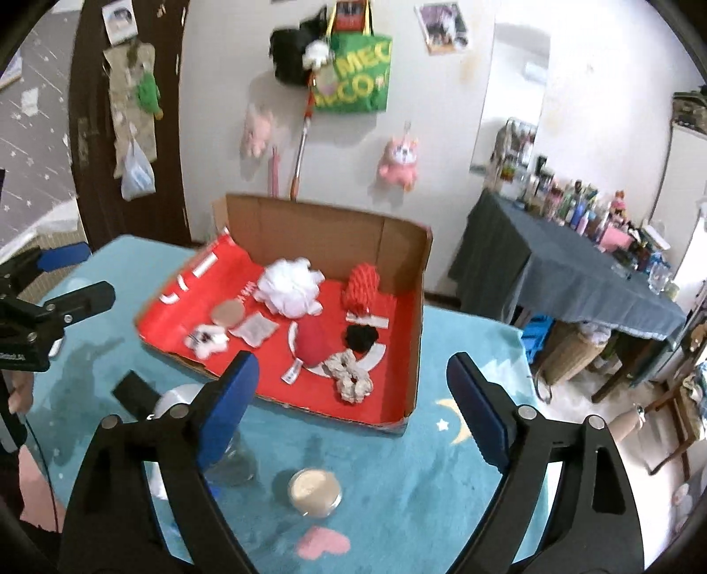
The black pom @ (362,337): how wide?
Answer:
0.043 m
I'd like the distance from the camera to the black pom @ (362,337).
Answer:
0.352 m
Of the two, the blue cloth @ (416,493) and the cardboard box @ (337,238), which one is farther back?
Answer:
The cardboard box
